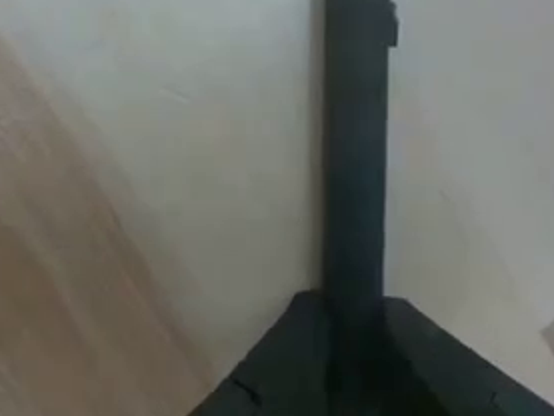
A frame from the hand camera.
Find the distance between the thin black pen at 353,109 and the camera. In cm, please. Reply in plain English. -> The thin black pen at 353,109 has a depth from the camera of 8.3 cm.
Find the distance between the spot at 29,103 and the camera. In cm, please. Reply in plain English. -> The spot at 29,103 has a depth from the camera of 7.9 cm.
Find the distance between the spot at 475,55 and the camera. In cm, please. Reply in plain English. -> The spot at 475,55 has a depth from the camera of 8.8 cm.
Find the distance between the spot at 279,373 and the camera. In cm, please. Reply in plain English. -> The spot at 279,373 has a depth from the camera of 7.5 cm.
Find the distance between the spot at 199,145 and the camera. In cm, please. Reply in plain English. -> The spot at 199,145 has a depth from the camera of 8.3 cm.
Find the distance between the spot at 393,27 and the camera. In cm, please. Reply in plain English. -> The spot at 393,27 has a depth from the camera of 8.3 cm.
